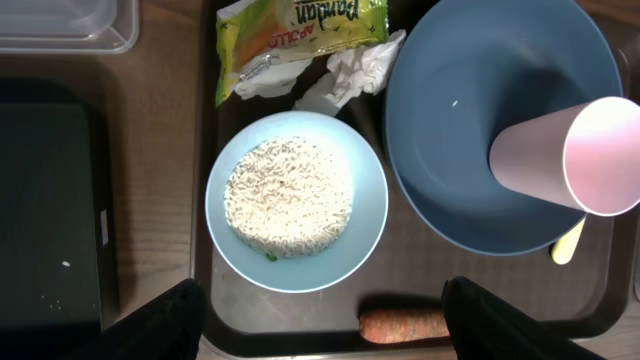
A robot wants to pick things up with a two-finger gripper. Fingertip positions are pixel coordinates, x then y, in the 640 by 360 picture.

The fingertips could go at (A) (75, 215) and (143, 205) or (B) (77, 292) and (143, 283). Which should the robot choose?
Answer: A

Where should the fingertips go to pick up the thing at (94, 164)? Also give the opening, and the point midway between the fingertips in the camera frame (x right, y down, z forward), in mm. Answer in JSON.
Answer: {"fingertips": [[73, 215], [146, 213]], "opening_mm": 47, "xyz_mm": [-149, 24, 226]}

